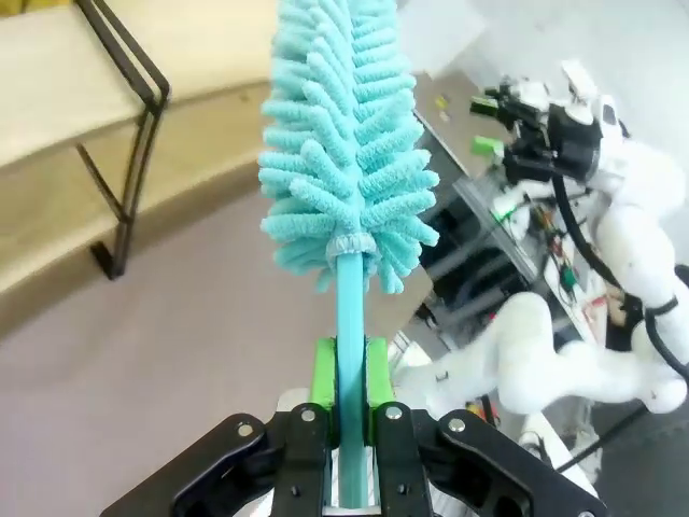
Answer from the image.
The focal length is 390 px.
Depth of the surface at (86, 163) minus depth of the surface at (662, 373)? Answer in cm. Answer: -14.2
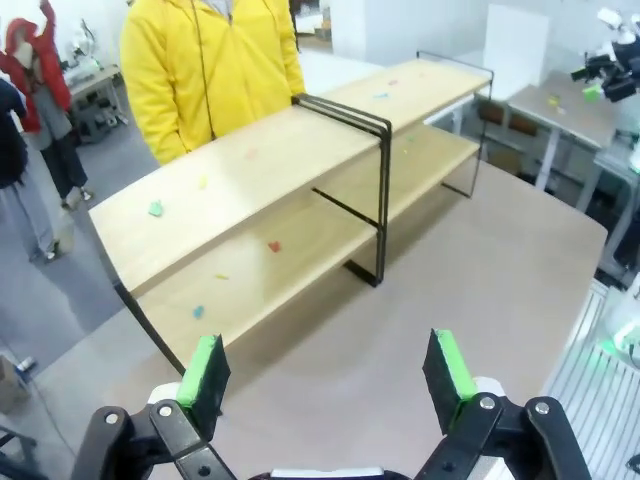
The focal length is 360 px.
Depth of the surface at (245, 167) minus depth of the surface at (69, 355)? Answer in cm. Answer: -96.2
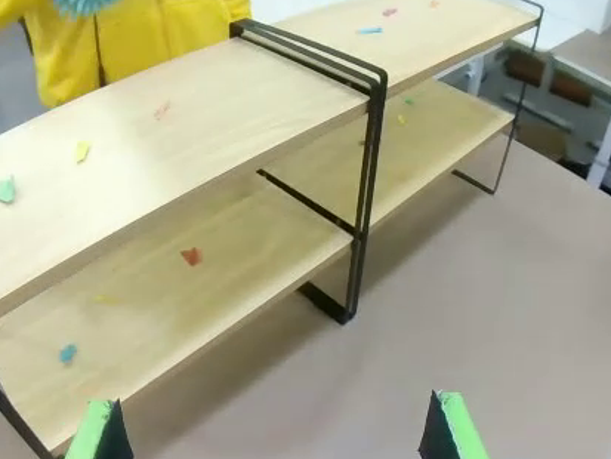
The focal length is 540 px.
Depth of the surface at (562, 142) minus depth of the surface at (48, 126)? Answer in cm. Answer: 217.6
